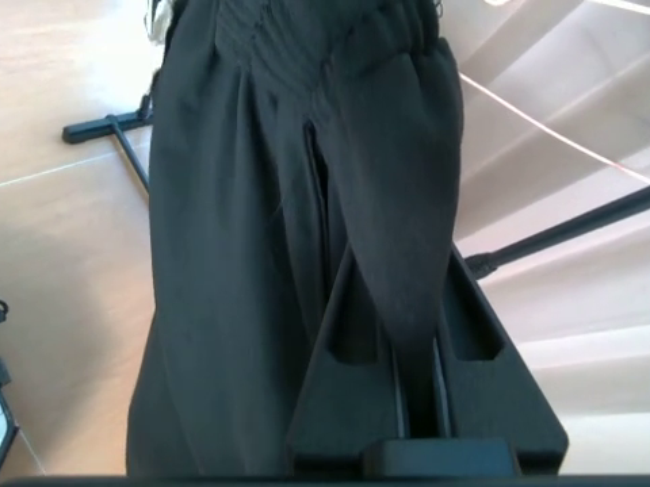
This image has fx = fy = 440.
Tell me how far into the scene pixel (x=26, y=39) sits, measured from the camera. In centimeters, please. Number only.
117.6
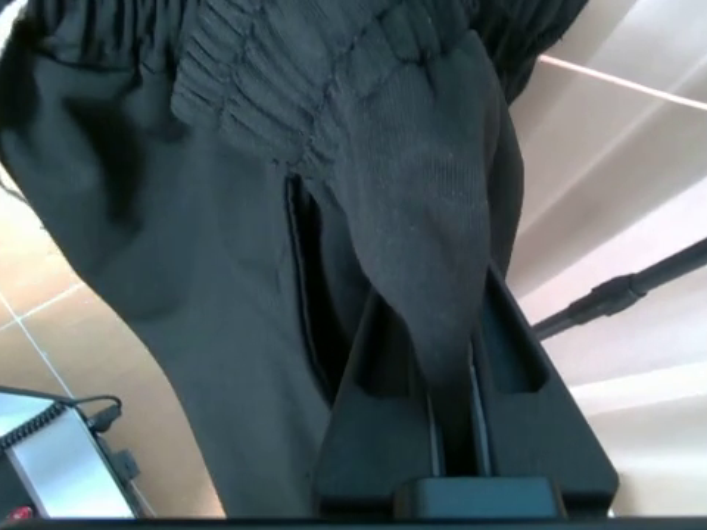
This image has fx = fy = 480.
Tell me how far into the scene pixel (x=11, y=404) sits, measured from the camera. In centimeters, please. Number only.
77.7
